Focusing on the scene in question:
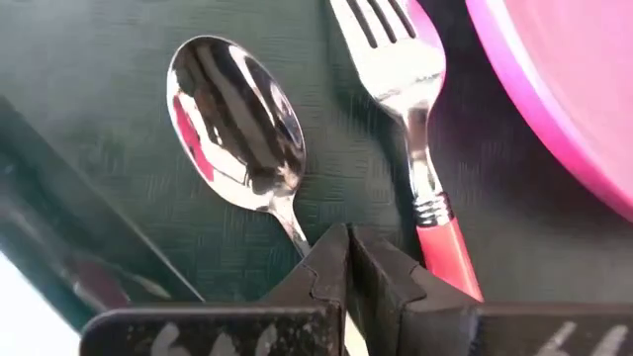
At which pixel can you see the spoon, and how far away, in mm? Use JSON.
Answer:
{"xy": [237, 109], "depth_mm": 97}

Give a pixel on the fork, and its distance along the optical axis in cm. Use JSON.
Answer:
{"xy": [406, 89], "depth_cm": 9.9}

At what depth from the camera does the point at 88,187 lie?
99mm

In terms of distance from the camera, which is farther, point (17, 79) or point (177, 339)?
point (17, 79)

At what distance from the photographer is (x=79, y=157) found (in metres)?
0.10

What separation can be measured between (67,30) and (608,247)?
0.657 feet

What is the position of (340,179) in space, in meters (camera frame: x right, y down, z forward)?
(0.007, -0.001, 0.105)

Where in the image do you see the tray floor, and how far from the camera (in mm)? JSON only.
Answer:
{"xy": [357, 188], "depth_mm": 106}

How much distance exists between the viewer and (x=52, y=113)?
9.9cm

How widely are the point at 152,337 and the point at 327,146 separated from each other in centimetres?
7.8

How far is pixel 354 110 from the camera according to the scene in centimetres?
10.6

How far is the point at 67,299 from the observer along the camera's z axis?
3.89 inches

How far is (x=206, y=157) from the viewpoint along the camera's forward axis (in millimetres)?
98

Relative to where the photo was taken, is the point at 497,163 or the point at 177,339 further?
the point at 497,163

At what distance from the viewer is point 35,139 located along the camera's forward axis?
0.321 feet

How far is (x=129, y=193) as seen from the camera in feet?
0.33

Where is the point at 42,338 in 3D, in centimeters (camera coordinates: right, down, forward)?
(-8.6, 4.9, 9.8)

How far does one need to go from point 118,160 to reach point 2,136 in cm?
3.4

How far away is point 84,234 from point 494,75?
0.480 ft
